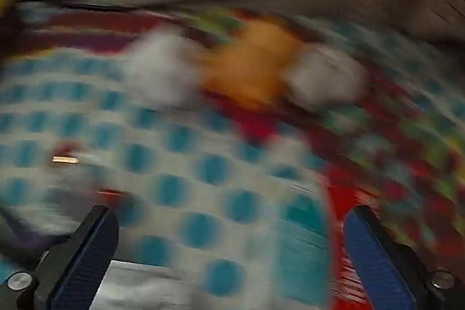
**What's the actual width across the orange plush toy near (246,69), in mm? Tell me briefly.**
To grasp the orange plush toy near (246,69), the gripper must open about 54 mm.

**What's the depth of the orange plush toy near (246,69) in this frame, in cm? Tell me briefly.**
Along the camera's viewing axis, the orange plush toy near (246,69) is 24.5 cm out.

